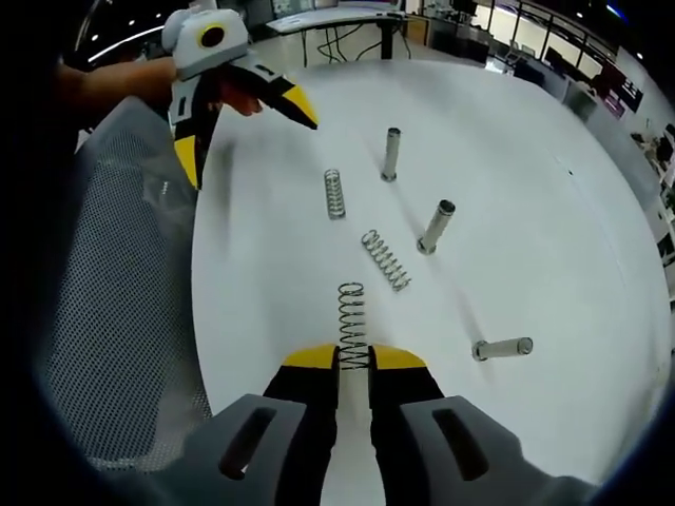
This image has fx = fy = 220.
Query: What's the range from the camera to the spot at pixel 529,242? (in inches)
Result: 7.1in
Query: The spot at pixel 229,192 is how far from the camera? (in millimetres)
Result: 226mm
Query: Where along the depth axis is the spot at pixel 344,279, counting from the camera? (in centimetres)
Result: 17.4cm
